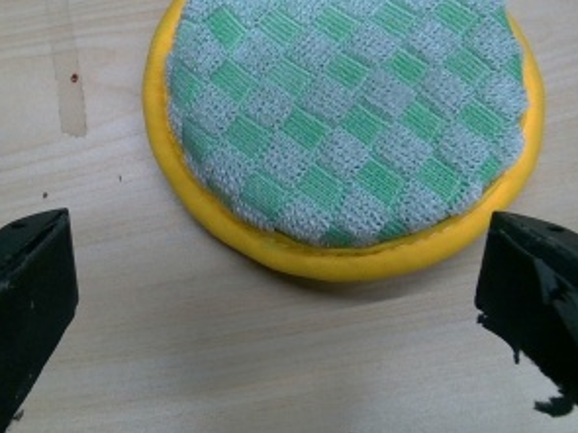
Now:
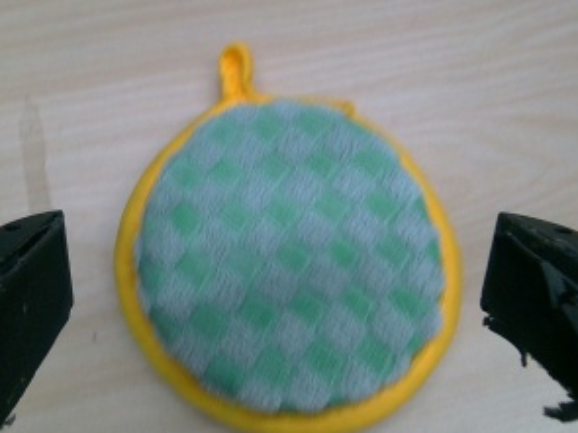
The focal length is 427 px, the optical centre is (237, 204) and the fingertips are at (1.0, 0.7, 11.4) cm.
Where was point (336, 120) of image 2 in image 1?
out of view
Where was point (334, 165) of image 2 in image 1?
out of view
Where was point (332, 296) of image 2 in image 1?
[393, 112]
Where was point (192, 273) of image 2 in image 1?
[231, 87]
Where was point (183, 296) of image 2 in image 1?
[219, 111]
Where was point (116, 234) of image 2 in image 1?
[145, 61]
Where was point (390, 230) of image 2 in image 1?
[466, 42]
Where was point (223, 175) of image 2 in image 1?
out of view
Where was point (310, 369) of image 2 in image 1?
[365, 188]
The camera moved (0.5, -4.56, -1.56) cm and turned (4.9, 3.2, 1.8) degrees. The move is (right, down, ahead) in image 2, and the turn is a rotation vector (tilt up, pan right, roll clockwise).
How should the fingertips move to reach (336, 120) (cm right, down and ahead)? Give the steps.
Match in image 1: out of view, so can't triangulate
Estimated depth ≈ 15.6 cm
Right of the camera = (x − centre x) × depth / focal length = (336 − 237) × 15.6 / 427 = 3.6 cm
Down from the camera = (y − centre y) × depth / focal length = (120 − 204) × 15.6 / 427 = -3.1 cm
From the fingertips = (right, down, depth) − fingertips = (3.6, -3.1, 15.6) − (1.0, 0.7, 11.4) = (2.6, -3.8, 4.2) cm
Between the fingers? no
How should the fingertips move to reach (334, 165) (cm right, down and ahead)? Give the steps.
Match in image 1: out of view, so can't triangulate
Estimated depth ≈ 15.0 cm
Right of the camera = (x − centre x) × depth / focal length = (334 − 237) × 15.0 / 427 = 3.4 cm
Down from the camera = (y − centre y) × depth / focal length = (165 − 204) × 15.0 / 427 = -1.4 cm
From the fingertips = (right, down, depth) − fingertips = (3.4, -1.4, 15.0) − (1.0, 0.7, 11.4) = (2.4, -2.1, 3.6) cm
Between the fingers? no
